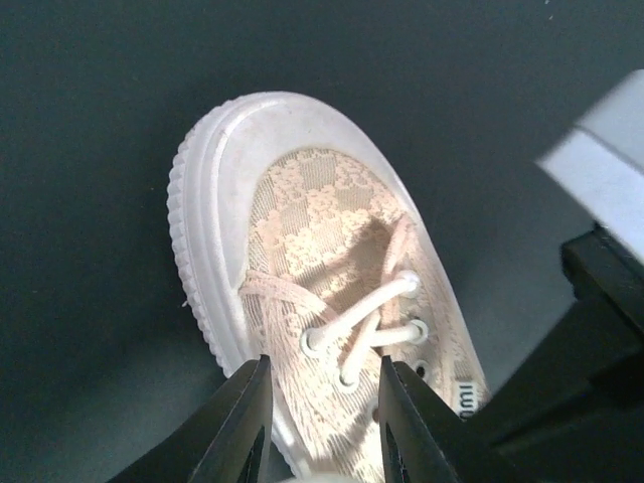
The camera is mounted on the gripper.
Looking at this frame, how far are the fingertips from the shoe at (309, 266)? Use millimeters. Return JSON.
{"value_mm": 56}

